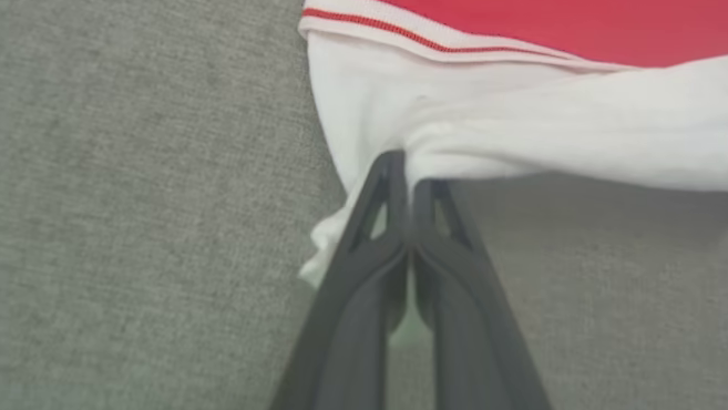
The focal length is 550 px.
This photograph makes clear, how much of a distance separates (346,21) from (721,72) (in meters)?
0.118

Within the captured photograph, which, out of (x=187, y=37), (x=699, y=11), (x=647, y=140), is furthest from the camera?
(x=699, y=11)

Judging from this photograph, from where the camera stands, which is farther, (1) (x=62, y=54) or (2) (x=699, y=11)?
(2) (x=699, y=11)

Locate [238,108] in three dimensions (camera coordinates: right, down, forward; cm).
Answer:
(-3.6, -2.8, 15.9)

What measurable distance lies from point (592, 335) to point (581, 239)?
29 mm

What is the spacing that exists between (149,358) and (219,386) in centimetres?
1.7

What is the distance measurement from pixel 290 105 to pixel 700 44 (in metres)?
0.181

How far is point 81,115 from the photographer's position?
5.88 inches

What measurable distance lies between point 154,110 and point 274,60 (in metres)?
0.037

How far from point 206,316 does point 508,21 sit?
138mm

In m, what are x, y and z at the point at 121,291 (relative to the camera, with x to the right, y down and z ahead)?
(-0.057, 0.020, 0.139)

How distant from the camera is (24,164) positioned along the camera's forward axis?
143 mm

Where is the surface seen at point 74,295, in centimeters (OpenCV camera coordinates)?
(-6.7, 2.0, 13.7)

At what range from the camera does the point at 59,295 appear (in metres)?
0.137

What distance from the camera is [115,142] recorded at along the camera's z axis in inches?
5.86

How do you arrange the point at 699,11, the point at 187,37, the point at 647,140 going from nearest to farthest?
1. the point at 647,140
2. the point at 187,37
3. the point at 699,11

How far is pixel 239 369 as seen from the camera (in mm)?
140

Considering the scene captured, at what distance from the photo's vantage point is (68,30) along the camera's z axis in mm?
157

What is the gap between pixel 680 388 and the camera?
0.516 feet

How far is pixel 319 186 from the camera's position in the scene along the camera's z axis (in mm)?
156

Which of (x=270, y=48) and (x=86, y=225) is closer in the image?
(x=86, y=225)

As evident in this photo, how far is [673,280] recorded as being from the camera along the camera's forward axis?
0.550 feet
